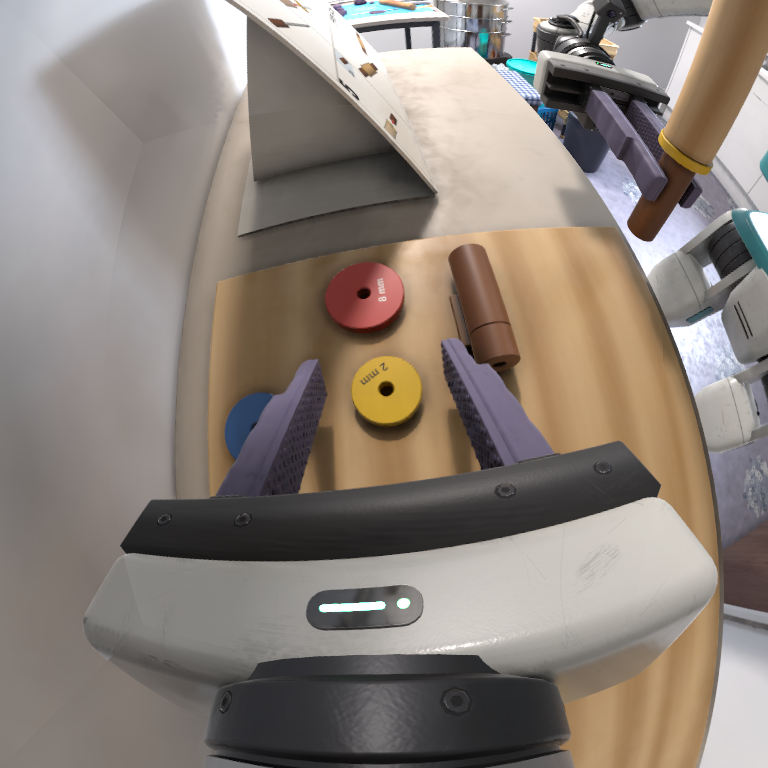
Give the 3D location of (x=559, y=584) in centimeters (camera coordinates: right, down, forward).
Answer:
(2.8, 3.2, 4.6)

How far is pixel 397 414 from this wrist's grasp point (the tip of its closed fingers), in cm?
2.9

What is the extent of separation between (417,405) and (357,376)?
4.2cm

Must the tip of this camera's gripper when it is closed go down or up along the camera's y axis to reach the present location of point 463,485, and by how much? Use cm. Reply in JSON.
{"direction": "down", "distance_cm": 3.1}

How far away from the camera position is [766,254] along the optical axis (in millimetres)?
274

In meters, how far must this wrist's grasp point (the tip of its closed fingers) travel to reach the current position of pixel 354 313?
0.052

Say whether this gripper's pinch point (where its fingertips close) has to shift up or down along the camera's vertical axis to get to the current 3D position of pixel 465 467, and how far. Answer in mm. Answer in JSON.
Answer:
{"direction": "down", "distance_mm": 59}

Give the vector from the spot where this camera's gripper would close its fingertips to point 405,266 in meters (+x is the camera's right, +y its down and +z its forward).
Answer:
(0.017, -0.078, 0.047)

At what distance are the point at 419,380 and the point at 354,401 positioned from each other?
0.042 metres

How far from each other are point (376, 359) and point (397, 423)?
0.140 feet

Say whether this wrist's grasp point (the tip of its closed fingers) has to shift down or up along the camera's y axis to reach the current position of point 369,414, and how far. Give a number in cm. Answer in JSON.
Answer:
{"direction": "down", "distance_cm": 2.8}

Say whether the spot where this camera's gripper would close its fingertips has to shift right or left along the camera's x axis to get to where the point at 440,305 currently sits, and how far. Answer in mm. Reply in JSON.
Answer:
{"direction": "right", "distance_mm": 40}

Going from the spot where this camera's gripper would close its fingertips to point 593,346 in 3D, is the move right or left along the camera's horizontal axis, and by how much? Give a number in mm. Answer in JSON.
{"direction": "right", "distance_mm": 149}

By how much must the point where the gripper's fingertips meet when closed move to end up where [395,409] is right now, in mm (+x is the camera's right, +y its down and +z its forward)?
(8, 25, 5)

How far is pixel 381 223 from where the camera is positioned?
28.9 cm

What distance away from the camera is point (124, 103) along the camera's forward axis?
0.173m

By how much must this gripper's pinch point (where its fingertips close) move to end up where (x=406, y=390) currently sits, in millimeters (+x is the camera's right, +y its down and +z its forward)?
(15, 13, 8)

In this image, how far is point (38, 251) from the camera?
0.121 meters

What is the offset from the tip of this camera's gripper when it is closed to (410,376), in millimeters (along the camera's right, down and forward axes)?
(17, 5, 11)

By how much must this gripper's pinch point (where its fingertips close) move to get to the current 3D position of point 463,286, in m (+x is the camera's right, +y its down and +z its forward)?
(0.052, -0.053, 0.012)
